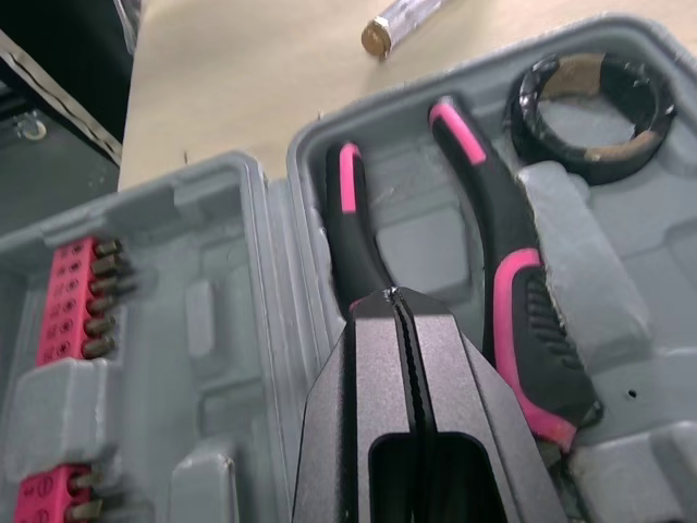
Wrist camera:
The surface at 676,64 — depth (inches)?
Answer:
~4.8 in.
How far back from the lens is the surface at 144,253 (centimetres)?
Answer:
~15.9 cm.
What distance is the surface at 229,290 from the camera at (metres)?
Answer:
~0.138 m.
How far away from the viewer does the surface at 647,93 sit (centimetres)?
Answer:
~12.5 cm.
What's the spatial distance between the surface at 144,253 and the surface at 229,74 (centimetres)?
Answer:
~10.6 cm.
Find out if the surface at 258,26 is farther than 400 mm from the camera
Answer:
No.
